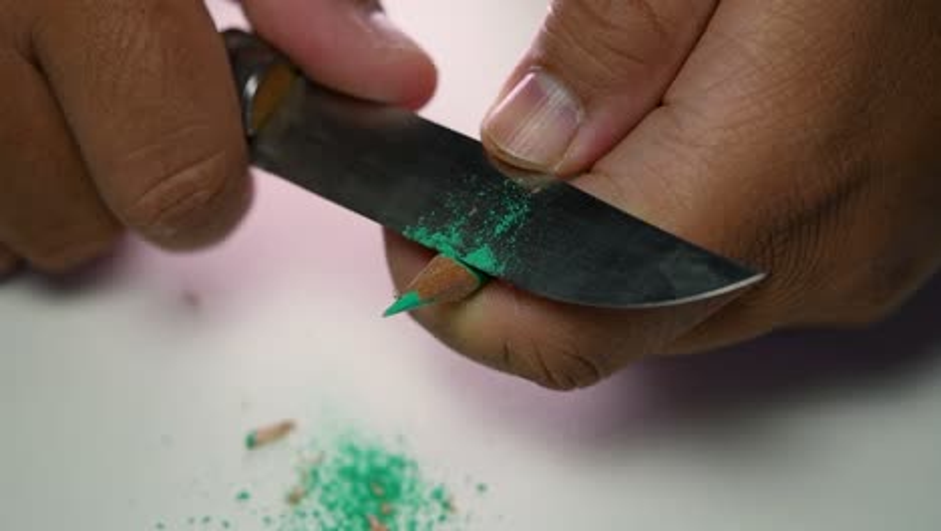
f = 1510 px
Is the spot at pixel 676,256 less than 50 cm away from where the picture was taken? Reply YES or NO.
YES.

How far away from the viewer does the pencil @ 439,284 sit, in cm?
About 24.6 cm.

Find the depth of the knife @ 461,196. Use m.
About 0.253 m.

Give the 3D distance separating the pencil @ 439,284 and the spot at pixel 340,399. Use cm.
About 5.6 cm.

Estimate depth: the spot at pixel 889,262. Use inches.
About 11.1 in.

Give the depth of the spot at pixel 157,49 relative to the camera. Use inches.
About 10.6 in.

